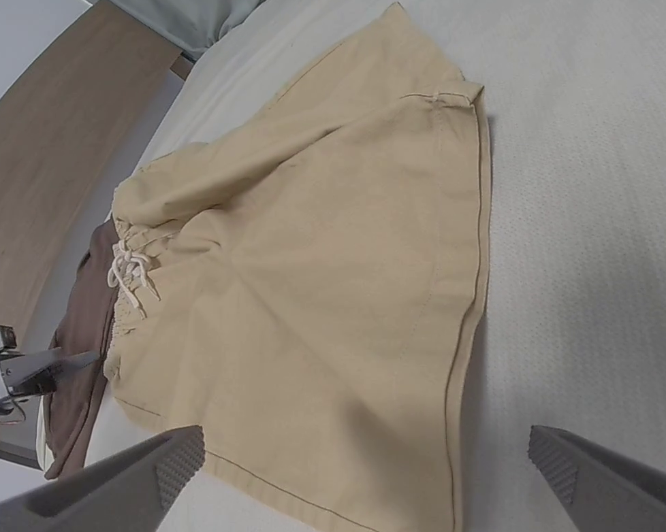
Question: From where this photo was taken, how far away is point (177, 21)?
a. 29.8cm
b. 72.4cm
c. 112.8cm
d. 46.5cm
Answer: c. 112.8cm

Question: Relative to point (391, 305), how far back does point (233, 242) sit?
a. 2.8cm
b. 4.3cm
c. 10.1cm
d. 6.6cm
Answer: c. 10.1cm

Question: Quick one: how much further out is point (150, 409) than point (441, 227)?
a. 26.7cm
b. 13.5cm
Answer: b. 13.5cm

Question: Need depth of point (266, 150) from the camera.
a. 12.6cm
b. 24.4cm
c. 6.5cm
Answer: b. 24.4cm

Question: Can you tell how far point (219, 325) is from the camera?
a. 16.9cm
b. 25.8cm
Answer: b. 25.8cm

